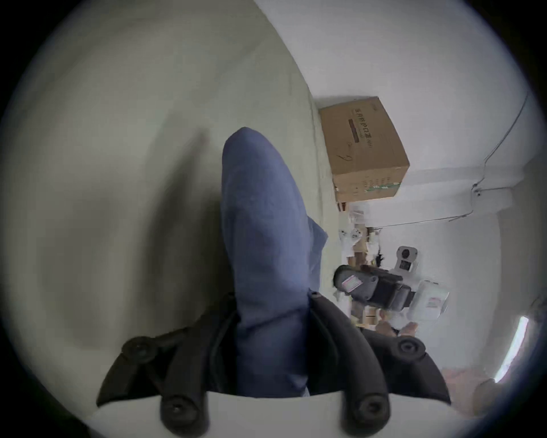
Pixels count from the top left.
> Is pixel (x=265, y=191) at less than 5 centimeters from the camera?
no
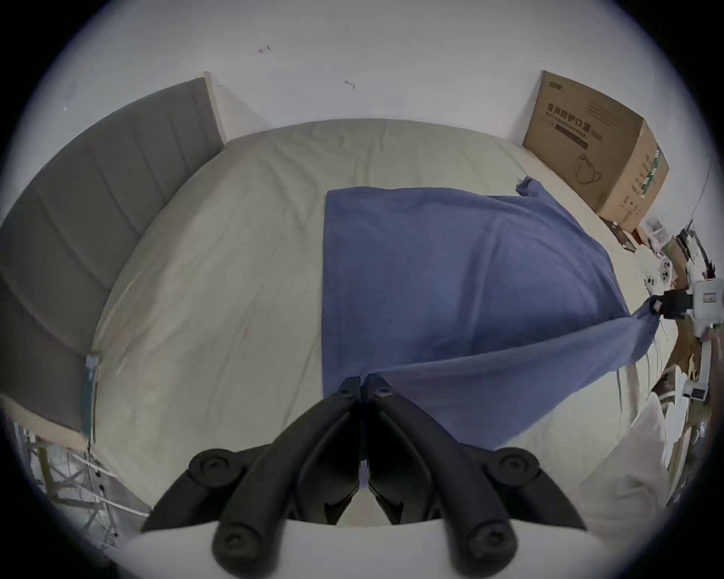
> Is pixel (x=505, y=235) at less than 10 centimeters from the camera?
no
